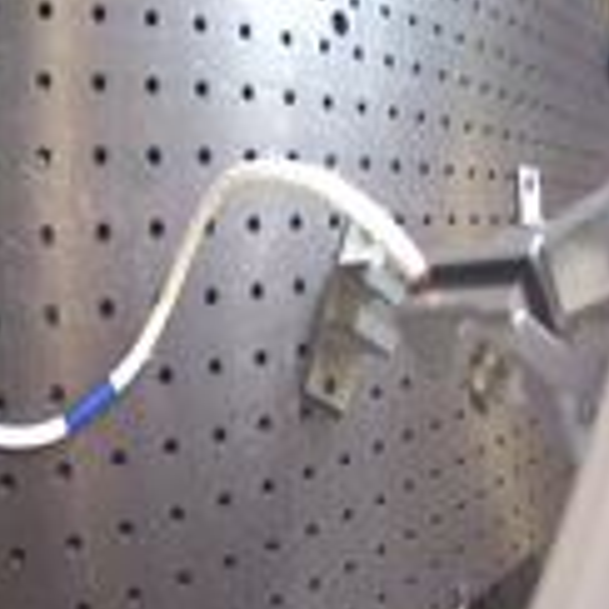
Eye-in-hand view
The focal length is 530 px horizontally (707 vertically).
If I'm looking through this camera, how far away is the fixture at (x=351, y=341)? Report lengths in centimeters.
I'd estimate 27.5 centimeters.
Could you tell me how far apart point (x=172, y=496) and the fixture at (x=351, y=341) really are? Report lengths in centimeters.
~11.0 centimeters
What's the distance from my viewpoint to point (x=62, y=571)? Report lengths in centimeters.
I'd say 19.8 centimeters.
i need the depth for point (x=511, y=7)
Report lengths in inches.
I'd estimate 15.2 inches.
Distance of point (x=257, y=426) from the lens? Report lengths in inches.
Roughly 10.0 inches from the viewpoint.
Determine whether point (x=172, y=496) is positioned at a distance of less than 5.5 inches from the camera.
No
